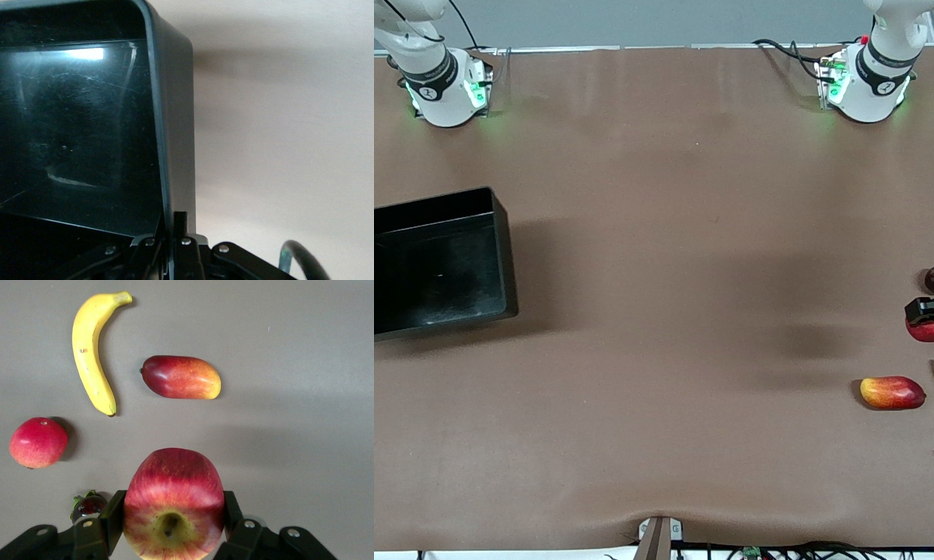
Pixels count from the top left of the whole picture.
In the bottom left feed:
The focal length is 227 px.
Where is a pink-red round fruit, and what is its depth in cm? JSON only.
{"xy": [38, 443], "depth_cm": 33.3}
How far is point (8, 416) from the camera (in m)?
0.392
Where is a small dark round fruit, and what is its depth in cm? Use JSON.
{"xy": [89, 505], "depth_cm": 37.8}
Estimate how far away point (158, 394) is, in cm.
34.9
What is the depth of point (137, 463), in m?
0.404
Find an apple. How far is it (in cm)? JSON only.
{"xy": [174, 510], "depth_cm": 13.2}
